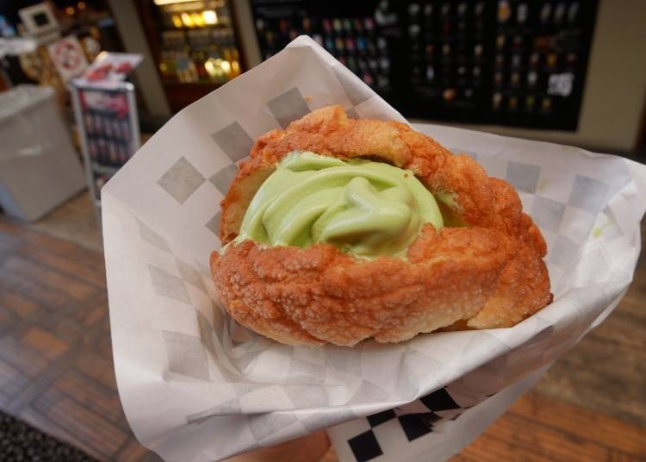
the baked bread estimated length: 0.12 m.
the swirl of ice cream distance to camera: 0.25 m.
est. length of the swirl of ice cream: 0.07 m.
